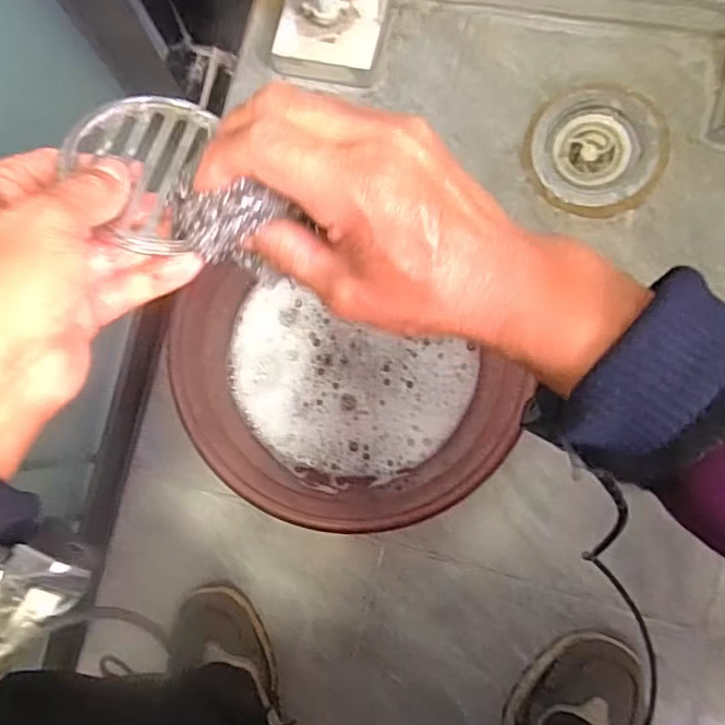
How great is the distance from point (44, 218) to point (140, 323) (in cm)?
38.3

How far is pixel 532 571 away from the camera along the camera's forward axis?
0.620 meters

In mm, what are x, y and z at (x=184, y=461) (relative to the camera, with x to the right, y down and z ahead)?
(-191, 107, 624)

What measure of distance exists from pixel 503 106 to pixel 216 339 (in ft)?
1.245

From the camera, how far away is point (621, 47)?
0.674 metres

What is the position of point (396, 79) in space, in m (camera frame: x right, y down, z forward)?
(0.030, -0.297, 0.677)

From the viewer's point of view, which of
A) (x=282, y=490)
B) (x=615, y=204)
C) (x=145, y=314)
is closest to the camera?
(x=282, y=490)

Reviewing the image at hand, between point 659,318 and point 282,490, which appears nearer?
point 659,318

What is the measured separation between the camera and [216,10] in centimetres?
63.3

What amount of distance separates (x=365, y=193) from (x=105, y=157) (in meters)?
0.142

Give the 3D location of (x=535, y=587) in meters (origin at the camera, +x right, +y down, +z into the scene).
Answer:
(0.167, 0.224, 0.618)

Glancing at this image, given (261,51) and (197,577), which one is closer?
(197,577)

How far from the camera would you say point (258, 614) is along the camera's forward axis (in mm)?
612

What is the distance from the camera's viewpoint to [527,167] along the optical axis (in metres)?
0.671

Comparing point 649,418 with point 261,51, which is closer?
point 649,418

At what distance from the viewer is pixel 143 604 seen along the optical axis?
2.021ft

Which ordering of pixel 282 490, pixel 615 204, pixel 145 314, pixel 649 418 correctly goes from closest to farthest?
pixel 649 418 < pixel 282 490 < pixel 145 314 < pixel 615 204

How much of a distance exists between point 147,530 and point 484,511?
0.354 m

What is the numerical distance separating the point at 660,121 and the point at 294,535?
0.557m

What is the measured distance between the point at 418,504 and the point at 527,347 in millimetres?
287

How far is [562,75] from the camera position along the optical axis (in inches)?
27.03

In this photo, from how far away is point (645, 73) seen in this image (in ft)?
2.232

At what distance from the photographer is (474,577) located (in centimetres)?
62.2
